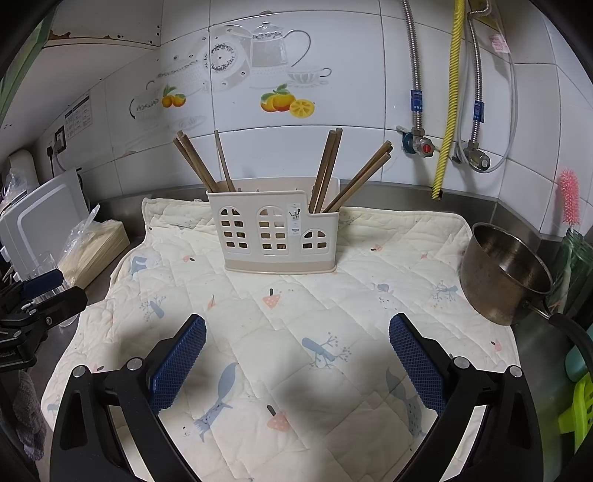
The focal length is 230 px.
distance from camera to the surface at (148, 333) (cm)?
26.7

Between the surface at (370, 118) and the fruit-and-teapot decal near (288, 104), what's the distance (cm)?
15.4

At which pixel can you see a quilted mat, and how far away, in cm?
(296, 333), 27.6 centimetres

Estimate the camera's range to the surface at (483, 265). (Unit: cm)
24.3

